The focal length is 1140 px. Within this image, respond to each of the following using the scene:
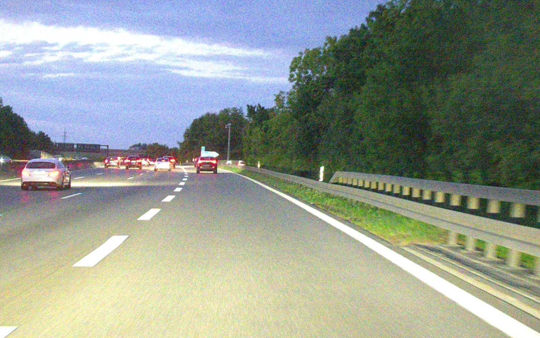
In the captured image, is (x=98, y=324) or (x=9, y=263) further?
(x=9, y=263)

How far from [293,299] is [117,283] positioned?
2.51 m

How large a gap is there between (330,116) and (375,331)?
191 feet

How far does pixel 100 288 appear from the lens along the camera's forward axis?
13.3 meters

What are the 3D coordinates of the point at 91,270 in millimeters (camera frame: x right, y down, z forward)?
(-2432, 1366, 15478)

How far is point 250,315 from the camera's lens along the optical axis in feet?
36.7

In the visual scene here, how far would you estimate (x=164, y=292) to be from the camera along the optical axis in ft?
42.5

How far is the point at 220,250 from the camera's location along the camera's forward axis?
18.8 meters

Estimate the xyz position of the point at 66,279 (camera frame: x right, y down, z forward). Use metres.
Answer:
(-2.54, 1.37, 14.21)

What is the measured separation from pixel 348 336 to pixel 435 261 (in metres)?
7.30

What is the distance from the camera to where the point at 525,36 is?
28.9 m

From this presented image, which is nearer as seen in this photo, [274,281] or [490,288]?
[490,288]

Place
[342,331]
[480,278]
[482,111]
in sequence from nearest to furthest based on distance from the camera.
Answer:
1. [342,331]
2. [480,278]
3. [482,111]

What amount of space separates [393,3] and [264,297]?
3795 cm

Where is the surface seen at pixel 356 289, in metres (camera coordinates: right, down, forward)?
(1.02, 1.41, 13.46)

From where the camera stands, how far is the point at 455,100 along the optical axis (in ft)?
112

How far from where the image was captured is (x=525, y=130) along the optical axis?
1273 inches

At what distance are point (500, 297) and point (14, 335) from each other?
216 inches

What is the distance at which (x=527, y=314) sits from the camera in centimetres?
1133

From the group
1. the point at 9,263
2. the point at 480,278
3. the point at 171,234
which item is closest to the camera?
the point at 480,278

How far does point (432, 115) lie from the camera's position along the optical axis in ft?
115

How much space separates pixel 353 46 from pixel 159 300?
51109mm

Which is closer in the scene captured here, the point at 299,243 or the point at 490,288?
the point at 490,288
